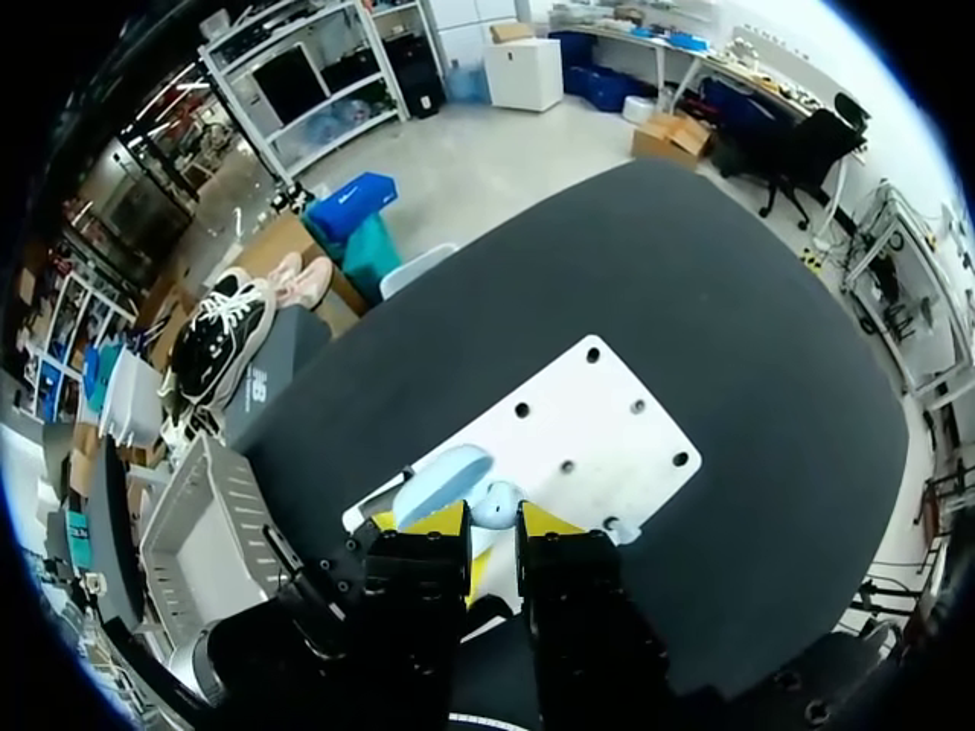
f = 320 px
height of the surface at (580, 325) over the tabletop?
It's 0.0 centimetres up.
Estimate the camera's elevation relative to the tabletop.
The camera is at 27.6 centimetres.
